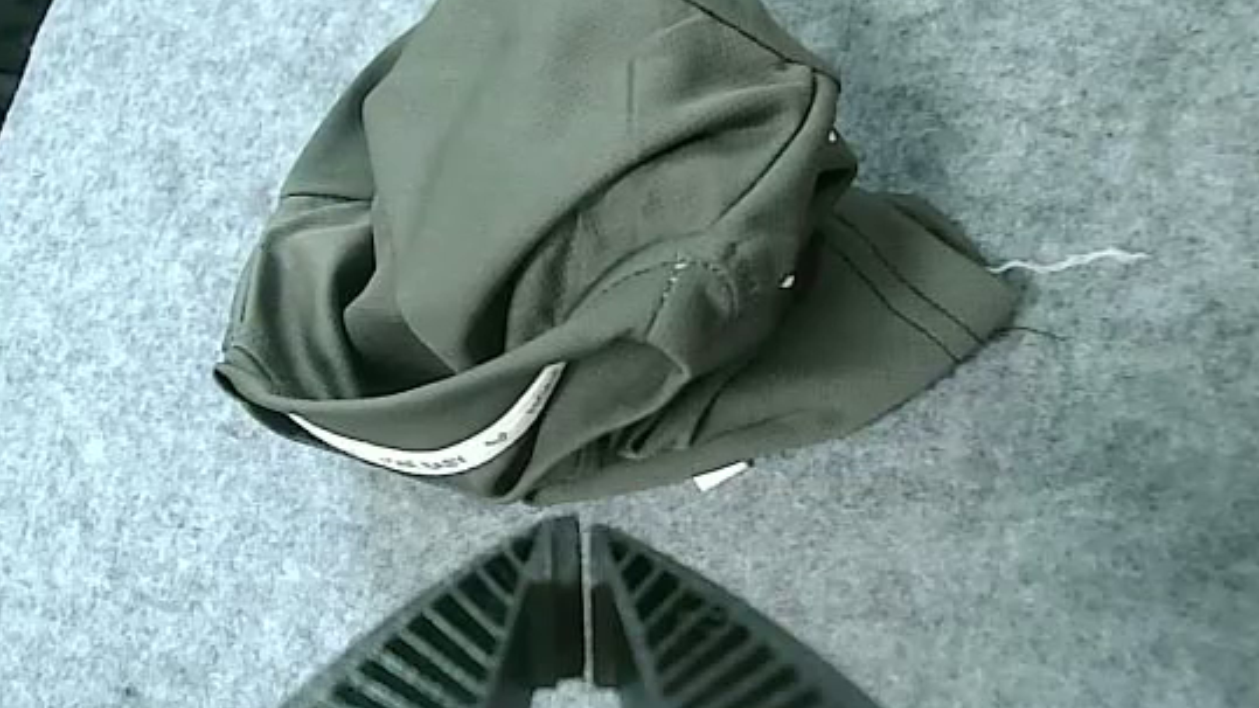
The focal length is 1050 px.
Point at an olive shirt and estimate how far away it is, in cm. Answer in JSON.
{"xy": [575, 202], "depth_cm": 19.8}
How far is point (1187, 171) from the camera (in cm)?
22.9
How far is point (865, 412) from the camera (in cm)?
23.6
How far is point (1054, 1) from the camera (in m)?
0.25
